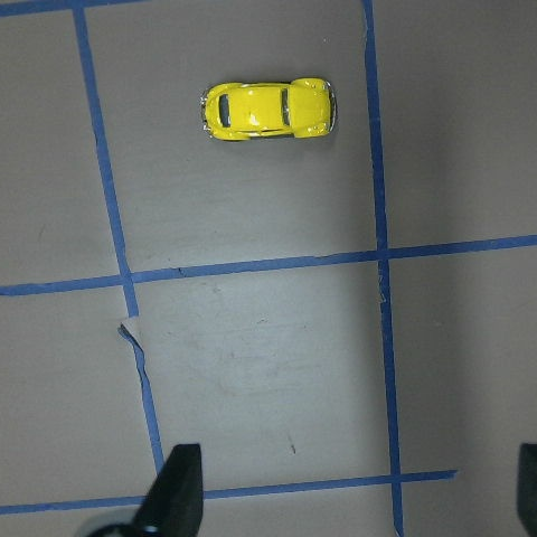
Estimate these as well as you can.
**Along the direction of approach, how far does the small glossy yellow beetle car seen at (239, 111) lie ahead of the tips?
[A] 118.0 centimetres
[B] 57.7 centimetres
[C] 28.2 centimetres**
C

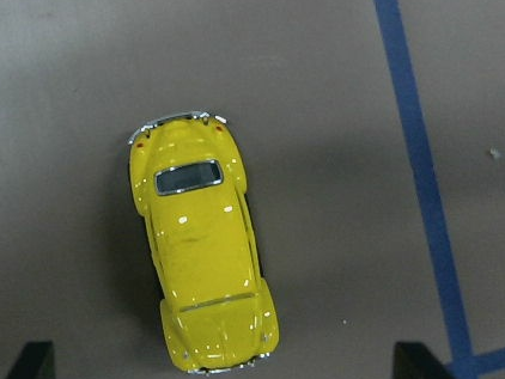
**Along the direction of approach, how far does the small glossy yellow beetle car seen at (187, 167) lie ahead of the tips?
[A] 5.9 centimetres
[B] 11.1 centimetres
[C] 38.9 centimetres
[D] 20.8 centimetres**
A

